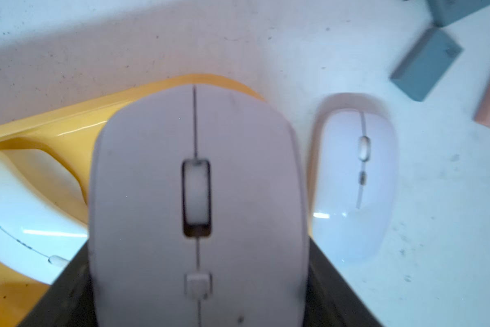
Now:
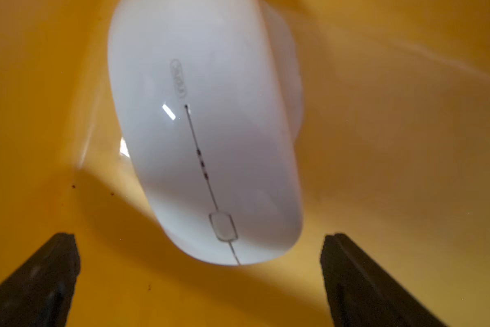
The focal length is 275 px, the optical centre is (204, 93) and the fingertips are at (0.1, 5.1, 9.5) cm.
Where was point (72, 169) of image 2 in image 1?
out of view
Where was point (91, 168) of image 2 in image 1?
[5, 281]
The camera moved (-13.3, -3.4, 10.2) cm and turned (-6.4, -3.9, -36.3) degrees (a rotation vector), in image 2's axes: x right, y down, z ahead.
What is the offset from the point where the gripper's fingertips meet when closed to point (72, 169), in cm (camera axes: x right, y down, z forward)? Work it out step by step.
In image 1: out of view, so can't triangulate
Estimated depth ≈ 13.8 cm
Right of the camera ≈ -6.7 cm
Down from the camera ≈ 3.6 cm
Offset = (right, down, depth) - fingertips = (-6.7, 3.6, 13.8) - (0.1, 5.1, 9.5) = (-6.8, -1.5, 4.3) cm
Between the fingers? no
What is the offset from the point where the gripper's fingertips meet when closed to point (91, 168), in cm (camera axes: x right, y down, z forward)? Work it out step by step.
In image 1: (5, 281)
Lens distortion: small, but non-square pixels can throw off triangulation
Estimated depth ≈ 13.8 cm
Right of the camera ≈ -5.7 cm
Down from the camera ≈ 3.5 cm
Offset = (right, down, depth) - fingertips = (-5.7, 3.5, 13.8) - (0.1, 5.1, 9.5) = (-5.8, -1.6, 4.3) cm
Between the fingers? no
